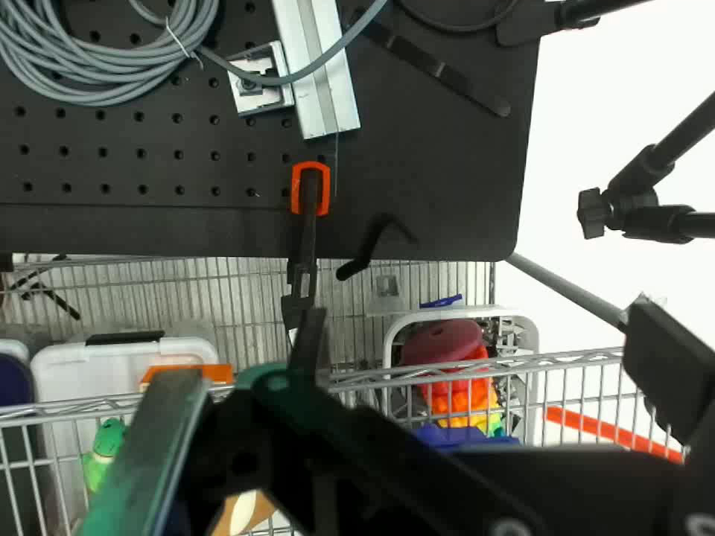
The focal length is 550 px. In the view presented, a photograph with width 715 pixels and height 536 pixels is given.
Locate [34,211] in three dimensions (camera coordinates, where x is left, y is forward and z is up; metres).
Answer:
(0.229, 0.400, 0.040)

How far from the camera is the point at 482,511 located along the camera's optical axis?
0.068 m

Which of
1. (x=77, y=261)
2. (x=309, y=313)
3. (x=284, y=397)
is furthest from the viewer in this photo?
(x=77, y=261)

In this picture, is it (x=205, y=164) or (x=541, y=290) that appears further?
(x=541, y=290)

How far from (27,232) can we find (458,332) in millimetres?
778

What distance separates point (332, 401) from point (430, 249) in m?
0.331

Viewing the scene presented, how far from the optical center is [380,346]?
3.934 ft

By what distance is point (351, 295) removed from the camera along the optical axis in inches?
45.99

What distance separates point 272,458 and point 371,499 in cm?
4.0

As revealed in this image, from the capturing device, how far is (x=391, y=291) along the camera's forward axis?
1.171m

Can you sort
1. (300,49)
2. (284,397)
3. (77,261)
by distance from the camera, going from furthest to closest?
(77,261) > (300,49) > (284,397)

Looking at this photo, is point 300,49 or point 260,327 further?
point 260,327

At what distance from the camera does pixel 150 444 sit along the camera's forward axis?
0.093 metres

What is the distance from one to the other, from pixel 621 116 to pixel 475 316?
548 millimetres

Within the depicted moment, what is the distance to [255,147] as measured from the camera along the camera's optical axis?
39.5 centimetres

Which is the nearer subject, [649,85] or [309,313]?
[309,313]

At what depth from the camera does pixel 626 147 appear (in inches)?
45.98

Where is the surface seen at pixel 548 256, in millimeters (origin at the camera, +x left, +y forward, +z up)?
(-430, 1211, 26)

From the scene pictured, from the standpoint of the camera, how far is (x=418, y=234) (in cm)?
41.7

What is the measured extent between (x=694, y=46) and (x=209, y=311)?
1.165 metres

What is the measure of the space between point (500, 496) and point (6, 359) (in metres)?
1.043

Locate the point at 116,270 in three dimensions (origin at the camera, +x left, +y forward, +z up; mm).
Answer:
(478, 1111, -5)

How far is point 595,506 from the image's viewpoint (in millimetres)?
80
